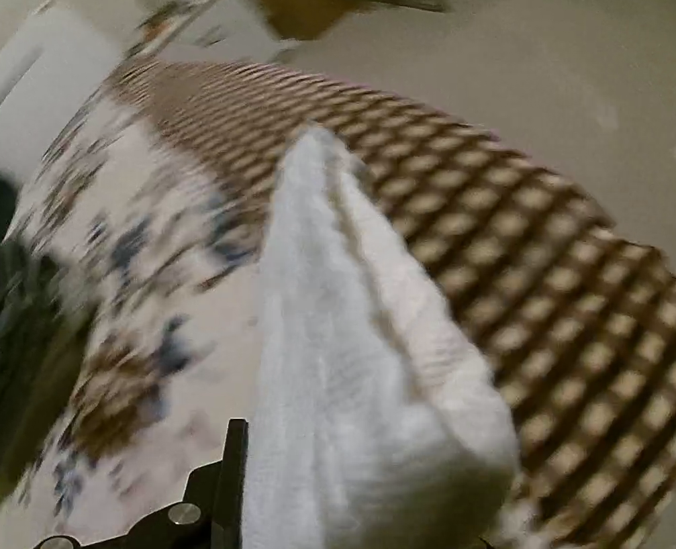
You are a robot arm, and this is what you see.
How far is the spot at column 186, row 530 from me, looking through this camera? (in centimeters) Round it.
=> 7 centimeters
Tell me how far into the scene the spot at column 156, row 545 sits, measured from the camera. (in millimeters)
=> 60 millimeters
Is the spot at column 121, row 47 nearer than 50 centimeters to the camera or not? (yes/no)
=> no
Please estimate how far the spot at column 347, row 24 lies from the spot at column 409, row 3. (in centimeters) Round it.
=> 24 centimeters
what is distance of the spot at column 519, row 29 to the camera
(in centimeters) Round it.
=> 87 centimeters
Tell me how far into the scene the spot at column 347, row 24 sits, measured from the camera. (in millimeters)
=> 1278 millimeters
